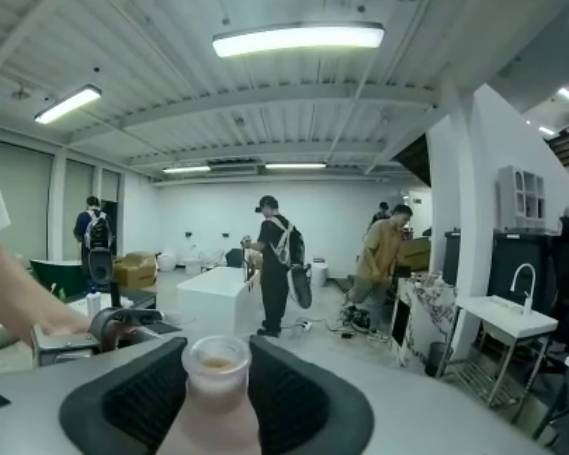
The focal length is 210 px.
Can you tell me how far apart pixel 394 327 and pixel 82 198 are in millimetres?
5684

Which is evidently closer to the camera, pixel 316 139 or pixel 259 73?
pixel 259 73

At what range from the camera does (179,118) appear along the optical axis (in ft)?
9.209

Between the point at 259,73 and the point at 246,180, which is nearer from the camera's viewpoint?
the point at 259,73

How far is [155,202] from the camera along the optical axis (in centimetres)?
496.2

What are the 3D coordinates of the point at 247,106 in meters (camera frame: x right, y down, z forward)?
(-0.370, -1.464, 2.360)

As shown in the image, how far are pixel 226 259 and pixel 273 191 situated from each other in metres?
2.032

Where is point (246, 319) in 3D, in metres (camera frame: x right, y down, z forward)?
(-0.436, 1.165, 2.535)

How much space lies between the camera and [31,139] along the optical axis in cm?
179.8

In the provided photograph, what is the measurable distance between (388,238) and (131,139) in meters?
4.472

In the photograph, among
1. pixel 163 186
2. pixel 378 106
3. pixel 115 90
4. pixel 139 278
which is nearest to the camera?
pixel 115 90

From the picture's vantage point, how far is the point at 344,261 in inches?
212.83

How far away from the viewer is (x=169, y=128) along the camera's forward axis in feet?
10.087

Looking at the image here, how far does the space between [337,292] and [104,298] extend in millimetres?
4230

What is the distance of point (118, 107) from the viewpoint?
2.148 meters

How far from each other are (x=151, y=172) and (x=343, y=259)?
531.3cm

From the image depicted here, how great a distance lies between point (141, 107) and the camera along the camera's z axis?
2289 millimetres

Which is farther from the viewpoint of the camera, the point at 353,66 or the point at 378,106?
the point at 378,106

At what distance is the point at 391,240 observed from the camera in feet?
8.561

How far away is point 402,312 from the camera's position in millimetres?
2160

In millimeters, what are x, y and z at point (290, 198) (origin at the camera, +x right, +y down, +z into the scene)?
(150, -713, 5389)

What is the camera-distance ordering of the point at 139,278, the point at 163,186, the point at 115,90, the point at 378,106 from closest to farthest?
1. the point at 115,90
2. the point at 378,106
3. the point at 139,278
4. the point at 163,186

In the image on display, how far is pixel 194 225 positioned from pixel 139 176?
1938 mm
